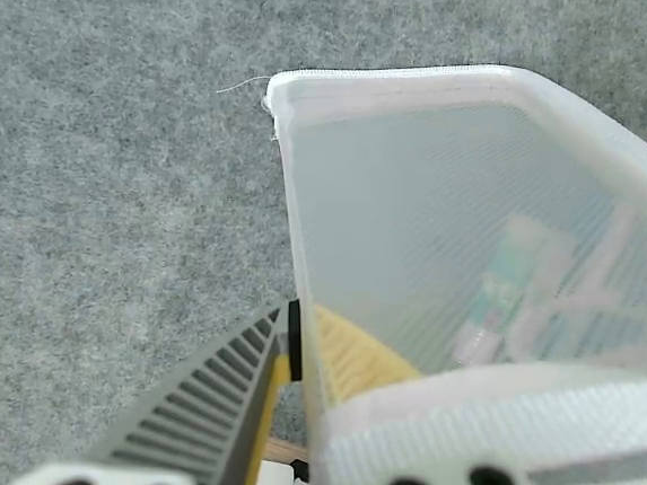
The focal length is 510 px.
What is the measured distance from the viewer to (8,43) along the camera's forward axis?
220 mm

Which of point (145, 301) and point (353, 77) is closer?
point (353, 77)

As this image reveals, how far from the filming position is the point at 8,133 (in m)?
0.23

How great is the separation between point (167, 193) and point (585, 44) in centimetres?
18.2

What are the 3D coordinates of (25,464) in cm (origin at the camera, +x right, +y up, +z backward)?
(-15.5, -11.5, -26.7)

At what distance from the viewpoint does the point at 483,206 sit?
0.19 meters

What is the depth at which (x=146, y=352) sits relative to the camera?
0.25 metres

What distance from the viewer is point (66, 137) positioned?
0.23m

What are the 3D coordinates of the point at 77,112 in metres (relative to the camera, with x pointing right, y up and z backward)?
(-0.109, 0.058, -0.228)

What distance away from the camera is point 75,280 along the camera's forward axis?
23.6 cm

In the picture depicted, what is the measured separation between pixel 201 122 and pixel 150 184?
0.117ft

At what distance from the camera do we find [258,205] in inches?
8.85

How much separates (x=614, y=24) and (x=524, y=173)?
0.242ft

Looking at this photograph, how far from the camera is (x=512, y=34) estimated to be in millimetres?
201

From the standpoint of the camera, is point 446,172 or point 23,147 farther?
point 23,147

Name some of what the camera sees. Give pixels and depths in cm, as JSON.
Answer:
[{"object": "translucent pouch", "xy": [423, 208], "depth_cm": 18.7}]

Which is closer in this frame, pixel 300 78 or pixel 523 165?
pixel 523 165

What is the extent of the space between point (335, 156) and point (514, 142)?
0.06m
